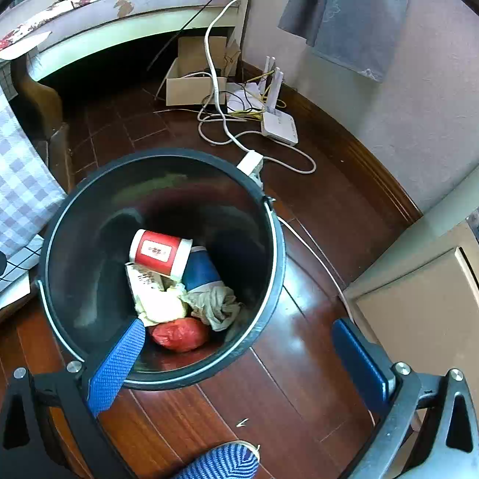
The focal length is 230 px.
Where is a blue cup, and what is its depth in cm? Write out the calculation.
Position in the image: (201, 275)
Edge pixels: (182, 279), (212, 264)
Size in the image = √((212 − 182)² + (279 − 264)²) = 34 px
True size ≈ 5.3 cm
Depth = focal length × true size / size in the image = 230 × 5.3 / 34 = 35.9 cm
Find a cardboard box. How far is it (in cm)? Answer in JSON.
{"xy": [193, 90], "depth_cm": 56.9}
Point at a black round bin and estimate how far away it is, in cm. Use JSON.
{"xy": [184, 193], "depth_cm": 27.6}
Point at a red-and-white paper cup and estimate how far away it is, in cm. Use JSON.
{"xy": [162, 253], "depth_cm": 29.2}
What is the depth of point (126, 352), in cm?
8.6
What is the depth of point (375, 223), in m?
0.529
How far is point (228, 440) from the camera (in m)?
0.308
